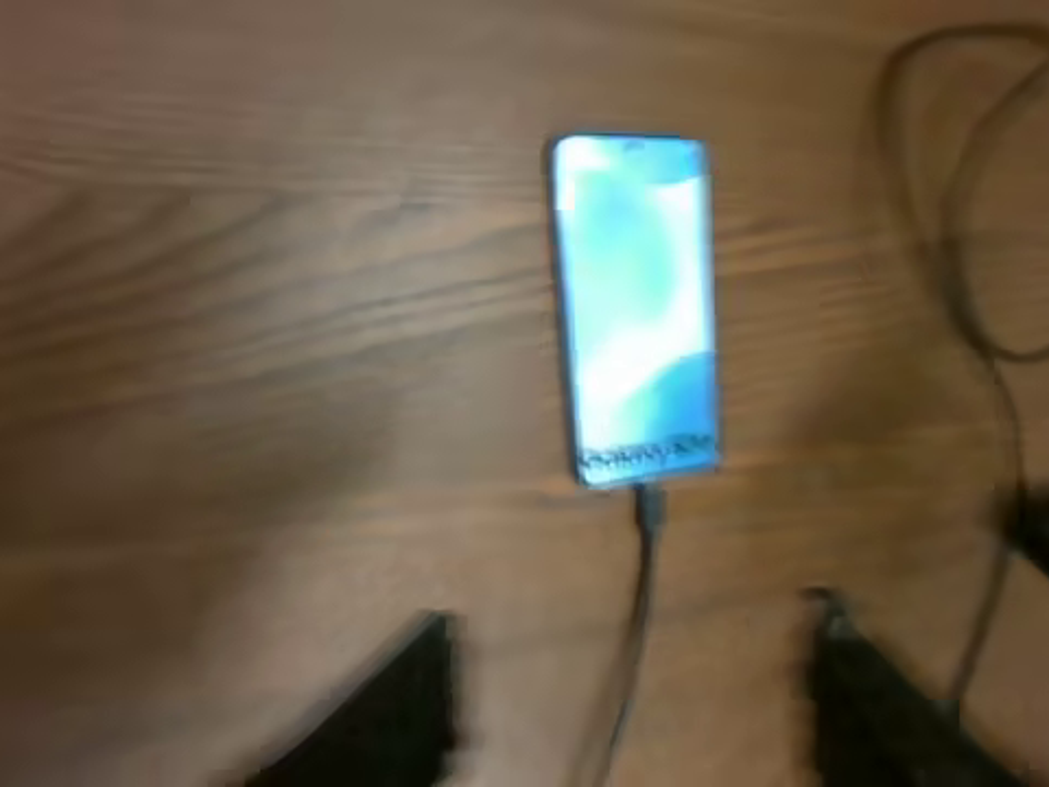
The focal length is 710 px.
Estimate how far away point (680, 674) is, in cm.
36.1
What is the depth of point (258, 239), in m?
0.26
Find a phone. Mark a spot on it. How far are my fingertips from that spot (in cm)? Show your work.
Where the fingertips would meet: pixel (603, 646), depth ≈ 9.5 cm
Phone: pixel (632, 184), depth ≈ 31.3 cm
Forward = object depth - fingertip depth = 31.3 - 9.5 = 21.8 cm
Right of the fingertips ≈ 1.1 cm
Down from the fingertips ≈ -12.6 cm
Distance = √(forward² + right² + down²) = √(21.8² + 1.1² + (-12.6)²) = 25.2 cm
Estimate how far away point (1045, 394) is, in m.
0.47
